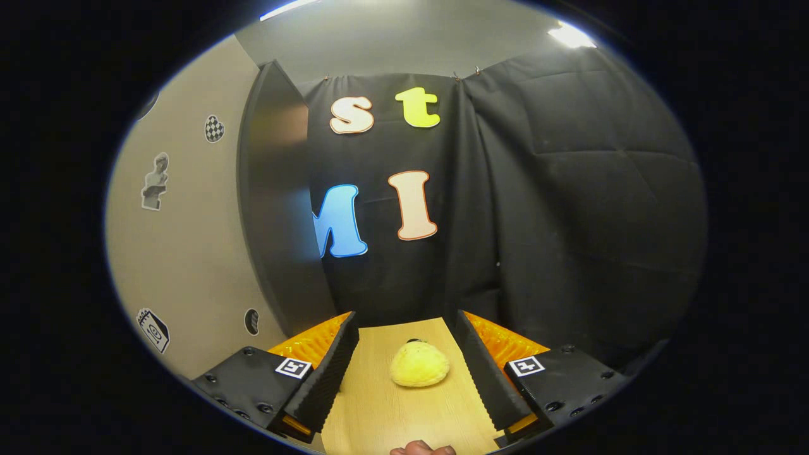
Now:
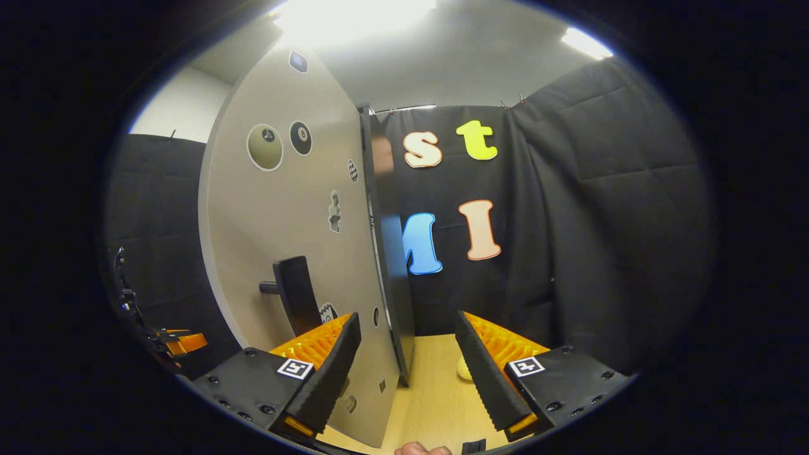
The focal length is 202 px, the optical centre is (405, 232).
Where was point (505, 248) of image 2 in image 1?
[443, 227]
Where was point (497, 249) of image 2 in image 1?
[432, 227]
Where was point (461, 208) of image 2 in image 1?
[391, 180]
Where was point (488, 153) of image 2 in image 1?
[428, 121]
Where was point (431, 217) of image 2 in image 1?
[354, 190]
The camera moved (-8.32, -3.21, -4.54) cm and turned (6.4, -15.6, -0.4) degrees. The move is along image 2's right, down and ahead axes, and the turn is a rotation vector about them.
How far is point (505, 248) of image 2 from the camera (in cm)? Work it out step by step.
Match in image 1: (443, 227)
Lens distortion: too large to triangulate
Depth by eye ~ 87.3 cm
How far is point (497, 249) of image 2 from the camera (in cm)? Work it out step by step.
Match in image 1: (432, 227)
Lens distortion: small
With the camera's turn undone = (432, 227) rotated by (-6.4, 15.6, 0.4) degrees = (492, 251)
Disparity in x = 492 - 497 = -5 px, too small to triangulate
Depth by eye ~ 88.2 cm
